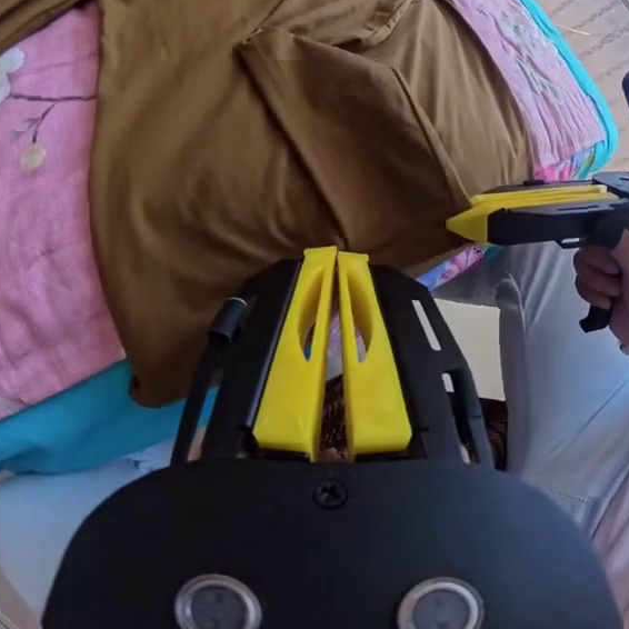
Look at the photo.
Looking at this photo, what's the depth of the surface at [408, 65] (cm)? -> The depth is 22.5 cm.
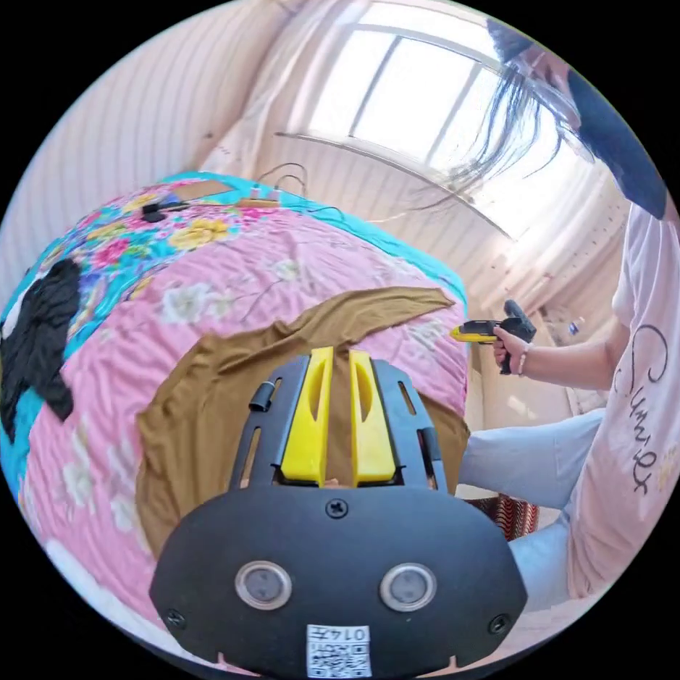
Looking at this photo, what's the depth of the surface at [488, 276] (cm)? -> The depth is 124.0 cm.
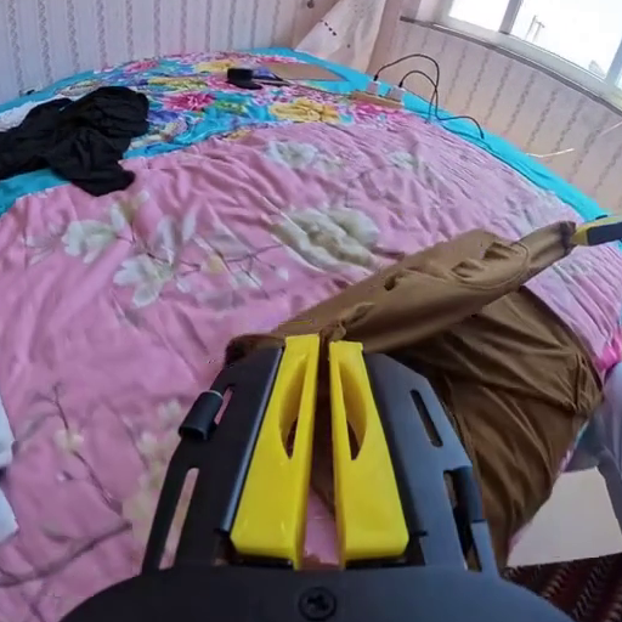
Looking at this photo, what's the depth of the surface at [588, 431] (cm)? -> The depth is 45.7 cm.
